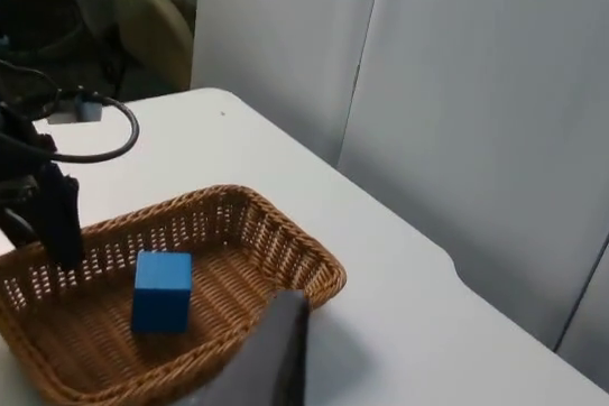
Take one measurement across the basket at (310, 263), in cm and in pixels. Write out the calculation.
Real size ≈ 30.1 cm
Edges: (12, 352), (326, 249)
Size in pixels = √((326 − 12)² + (352 − 249)²) = 330 px
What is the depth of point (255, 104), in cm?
116.2
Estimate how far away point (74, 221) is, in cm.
57.2
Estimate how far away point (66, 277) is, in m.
0.645
